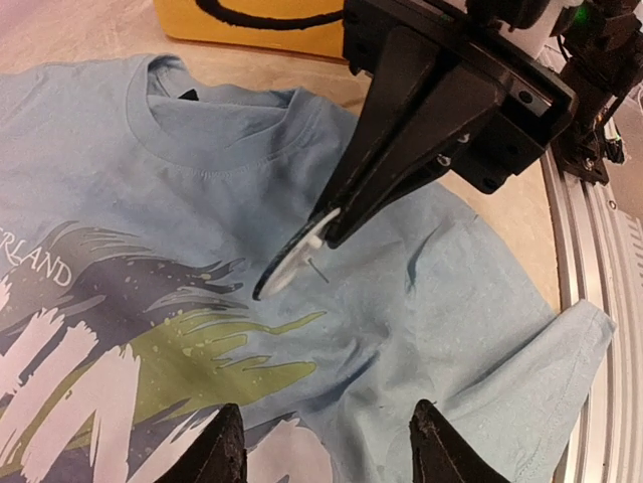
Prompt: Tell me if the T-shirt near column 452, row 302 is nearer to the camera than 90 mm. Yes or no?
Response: no

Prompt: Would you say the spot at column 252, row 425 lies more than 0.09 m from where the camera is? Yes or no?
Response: yes

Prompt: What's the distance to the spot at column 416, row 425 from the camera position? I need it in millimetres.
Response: 88

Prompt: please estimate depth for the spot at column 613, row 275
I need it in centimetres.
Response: 22.8

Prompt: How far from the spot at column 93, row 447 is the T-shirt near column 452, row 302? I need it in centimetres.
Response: 21.4

